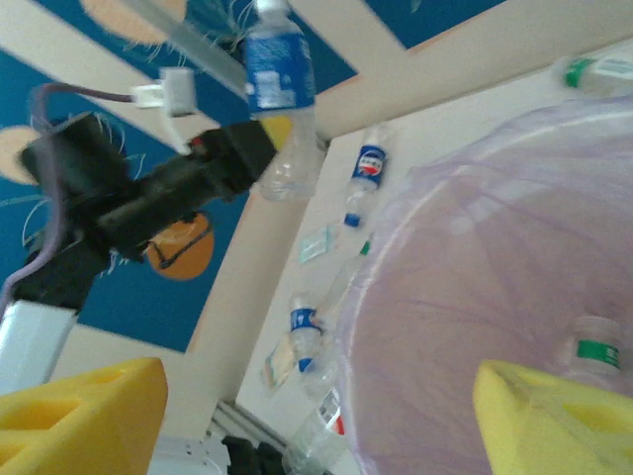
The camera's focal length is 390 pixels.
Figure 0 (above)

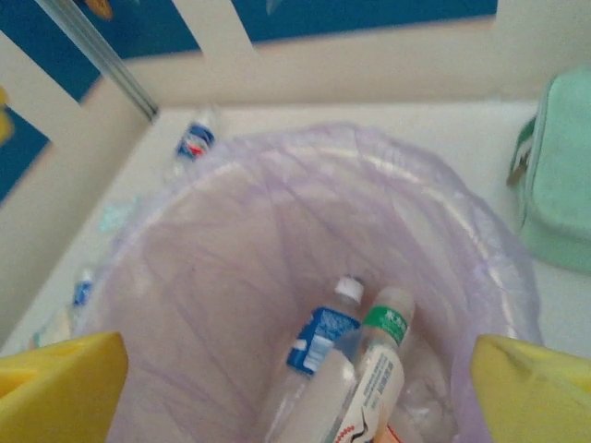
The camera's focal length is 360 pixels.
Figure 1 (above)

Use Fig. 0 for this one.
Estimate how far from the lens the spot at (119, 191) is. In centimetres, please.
roughly 35.3 cm
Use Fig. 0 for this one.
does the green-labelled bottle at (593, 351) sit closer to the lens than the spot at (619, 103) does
nope
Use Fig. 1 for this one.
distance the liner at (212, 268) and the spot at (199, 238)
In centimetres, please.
roughly 4.0 cm
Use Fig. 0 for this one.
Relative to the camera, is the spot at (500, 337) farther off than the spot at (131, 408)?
yep
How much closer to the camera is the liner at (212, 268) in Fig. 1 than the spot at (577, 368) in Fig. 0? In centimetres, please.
6.3 cm
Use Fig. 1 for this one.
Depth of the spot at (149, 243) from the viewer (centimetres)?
roughly 27.5 cm
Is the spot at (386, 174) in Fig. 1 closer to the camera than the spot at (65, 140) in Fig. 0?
yep
